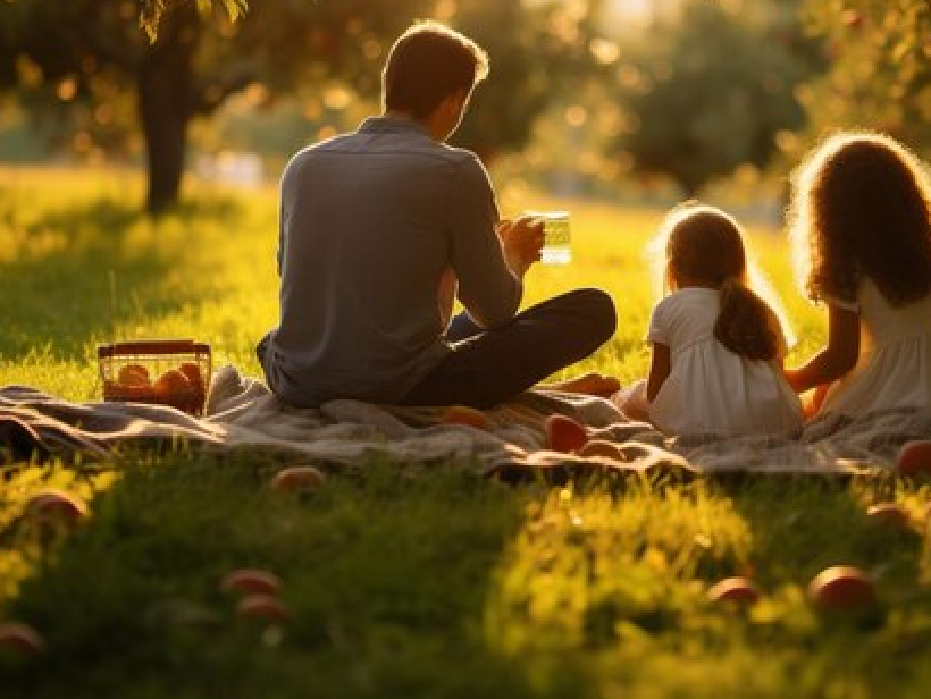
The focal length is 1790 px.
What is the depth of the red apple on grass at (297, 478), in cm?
526.2
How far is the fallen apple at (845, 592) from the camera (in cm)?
416.0
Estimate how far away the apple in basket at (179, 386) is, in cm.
677.3
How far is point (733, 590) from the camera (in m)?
4.207
